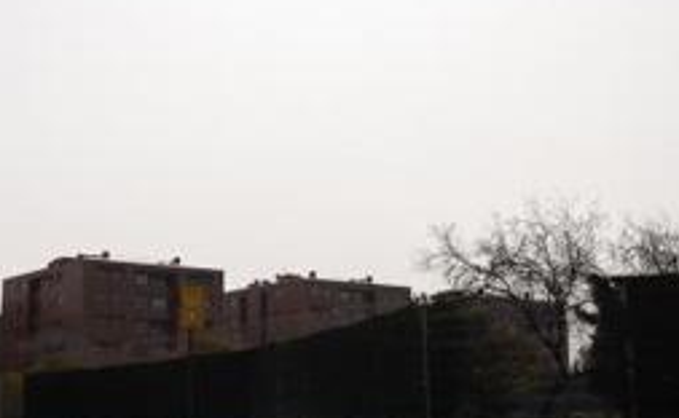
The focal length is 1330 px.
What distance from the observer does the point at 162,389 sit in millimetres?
39221

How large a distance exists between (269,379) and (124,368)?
35.7 feet

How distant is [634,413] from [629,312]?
4.60 ft

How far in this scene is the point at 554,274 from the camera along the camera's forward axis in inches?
2023

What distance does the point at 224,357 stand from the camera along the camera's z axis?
36.1m

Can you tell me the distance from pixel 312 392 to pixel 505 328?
6.90 m

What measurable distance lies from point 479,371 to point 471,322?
914mm

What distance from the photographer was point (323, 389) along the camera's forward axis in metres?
28.9

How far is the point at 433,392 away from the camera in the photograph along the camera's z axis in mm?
24190

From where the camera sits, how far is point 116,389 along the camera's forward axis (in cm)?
4211

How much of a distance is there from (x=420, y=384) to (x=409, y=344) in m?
0.84

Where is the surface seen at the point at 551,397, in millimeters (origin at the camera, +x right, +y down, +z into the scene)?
(3540, 3141, 22388)

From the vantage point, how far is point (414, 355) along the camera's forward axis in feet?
81.2

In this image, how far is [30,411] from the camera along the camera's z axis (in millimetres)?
46934

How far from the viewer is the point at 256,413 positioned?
110 feet

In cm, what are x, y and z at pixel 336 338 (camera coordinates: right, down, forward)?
(-5, 274, 2842)

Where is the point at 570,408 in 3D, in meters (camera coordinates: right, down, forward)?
(3.77, 3.25, 21.92)

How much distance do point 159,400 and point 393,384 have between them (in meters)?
15.2
